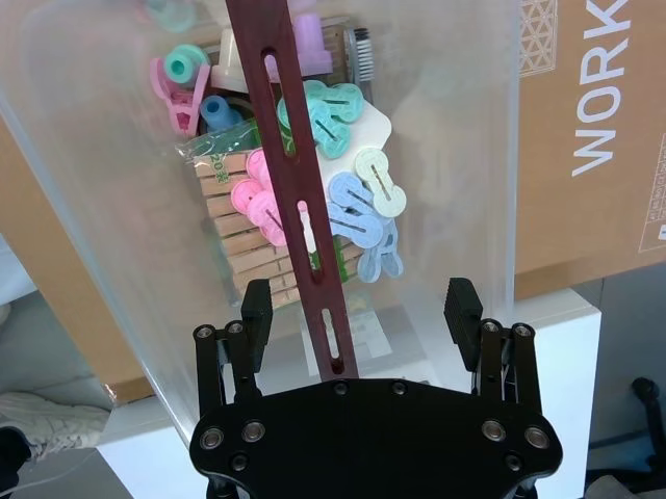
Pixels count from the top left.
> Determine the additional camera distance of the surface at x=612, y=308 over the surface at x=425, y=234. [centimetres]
70.6cm
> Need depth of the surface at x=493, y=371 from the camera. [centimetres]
14.0cm
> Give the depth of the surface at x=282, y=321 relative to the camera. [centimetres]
38.8cm
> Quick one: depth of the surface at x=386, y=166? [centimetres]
30.2cm
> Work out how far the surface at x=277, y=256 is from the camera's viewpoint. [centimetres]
31.7cm
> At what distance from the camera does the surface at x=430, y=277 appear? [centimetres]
38.2cm
